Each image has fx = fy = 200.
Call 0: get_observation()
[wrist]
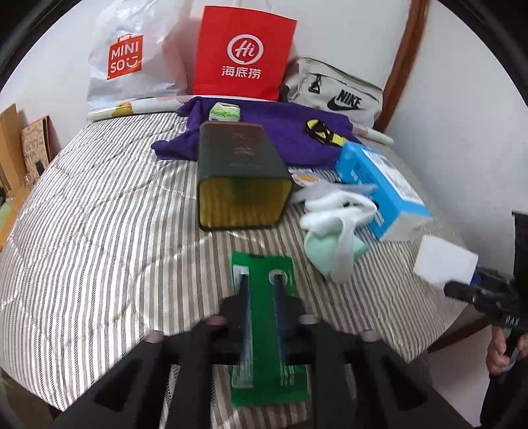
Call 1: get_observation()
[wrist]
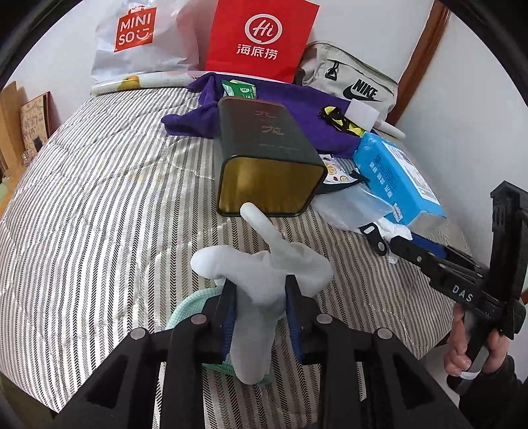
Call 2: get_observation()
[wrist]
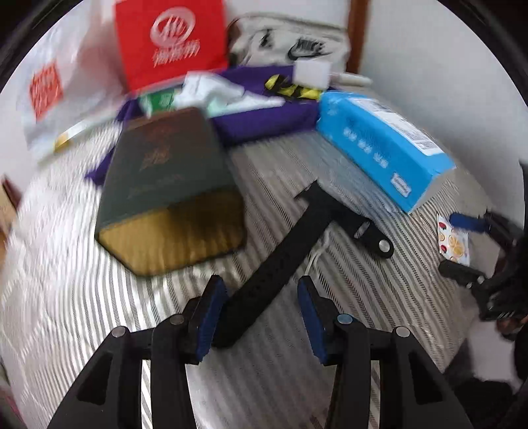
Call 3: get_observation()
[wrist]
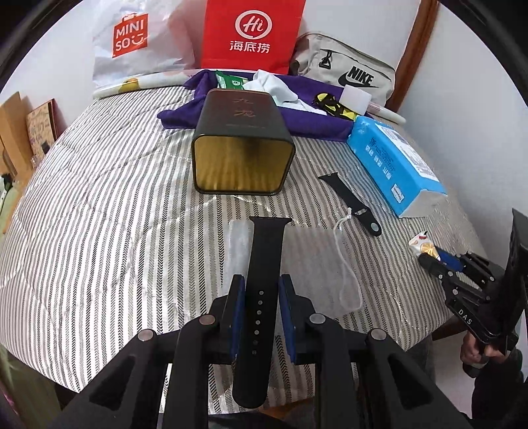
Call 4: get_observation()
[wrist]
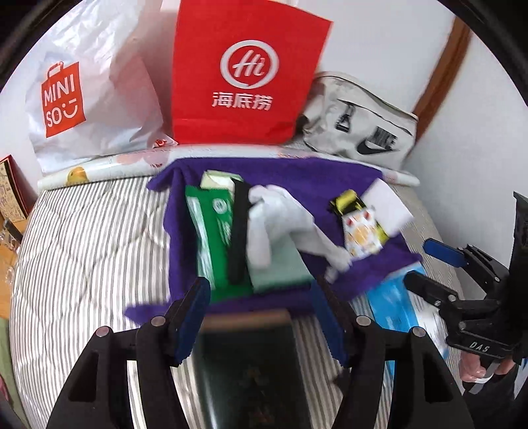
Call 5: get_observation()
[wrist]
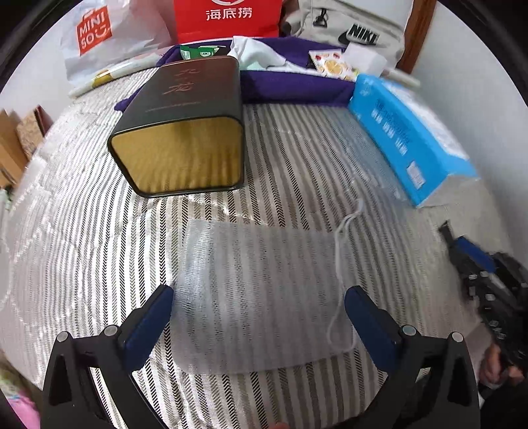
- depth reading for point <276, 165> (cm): 15.4
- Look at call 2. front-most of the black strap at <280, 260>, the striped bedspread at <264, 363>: striped bedspread
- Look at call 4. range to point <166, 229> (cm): 21.8
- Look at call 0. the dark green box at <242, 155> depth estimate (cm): 16.5
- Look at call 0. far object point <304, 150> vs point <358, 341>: point <304, 150>
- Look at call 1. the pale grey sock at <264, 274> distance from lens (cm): 11.7
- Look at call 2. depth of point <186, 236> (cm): 10.1
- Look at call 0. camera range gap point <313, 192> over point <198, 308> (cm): 4.4
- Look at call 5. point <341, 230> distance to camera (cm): 13.4
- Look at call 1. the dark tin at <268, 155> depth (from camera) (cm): 12.7
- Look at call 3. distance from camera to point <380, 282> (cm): 16.2
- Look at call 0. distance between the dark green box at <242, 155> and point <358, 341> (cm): 15.7
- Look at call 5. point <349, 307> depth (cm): 10.1
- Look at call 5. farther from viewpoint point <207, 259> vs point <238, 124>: point <207, 259>
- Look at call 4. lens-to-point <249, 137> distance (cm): 34.1
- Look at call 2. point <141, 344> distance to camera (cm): 6.4
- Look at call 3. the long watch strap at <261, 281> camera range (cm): 12.4
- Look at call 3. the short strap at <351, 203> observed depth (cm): 20.7
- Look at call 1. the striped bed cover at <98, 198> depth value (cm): 14.4
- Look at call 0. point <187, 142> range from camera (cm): 22.5
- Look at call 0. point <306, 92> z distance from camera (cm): 44.5
